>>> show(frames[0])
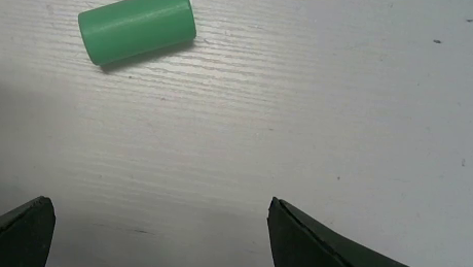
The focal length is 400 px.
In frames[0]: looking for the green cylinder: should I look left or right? left
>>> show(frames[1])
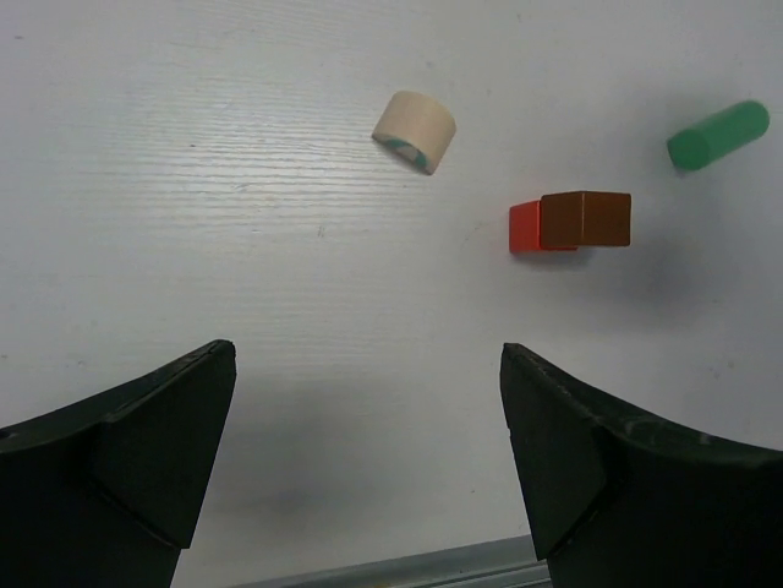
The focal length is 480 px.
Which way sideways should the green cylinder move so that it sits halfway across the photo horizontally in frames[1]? left
